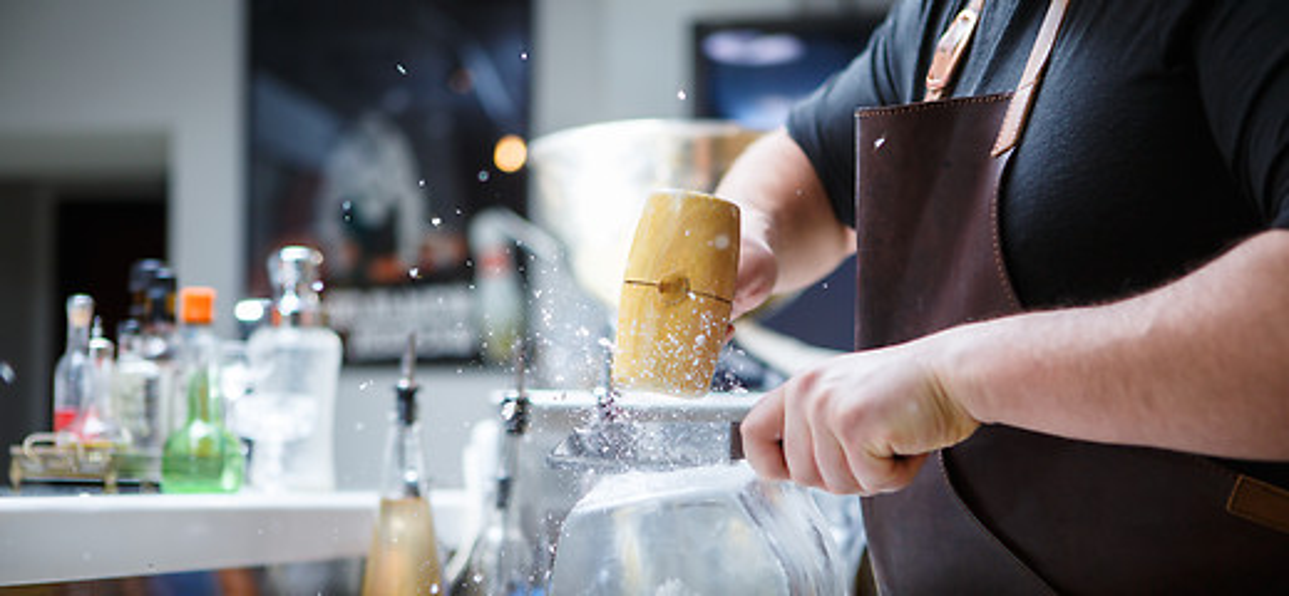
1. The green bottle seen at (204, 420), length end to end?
~0.7 ft
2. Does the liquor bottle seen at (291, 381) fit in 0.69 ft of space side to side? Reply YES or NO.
YES
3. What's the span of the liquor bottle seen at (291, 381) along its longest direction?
~0.9 ft
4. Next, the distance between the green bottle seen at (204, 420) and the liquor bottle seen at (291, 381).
~0.5 ft
